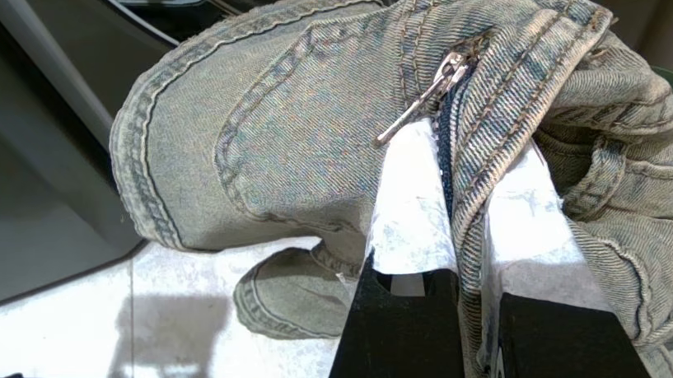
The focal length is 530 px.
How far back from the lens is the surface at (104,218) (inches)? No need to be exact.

29 in.

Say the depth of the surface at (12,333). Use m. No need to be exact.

0.78 m.

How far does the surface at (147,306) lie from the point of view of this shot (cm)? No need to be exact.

78 cm.

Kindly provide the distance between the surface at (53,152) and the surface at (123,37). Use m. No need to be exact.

0.22 m.

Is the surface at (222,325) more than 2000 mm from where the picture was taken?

No.

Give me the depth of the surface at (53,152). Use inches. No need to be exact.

24 in.

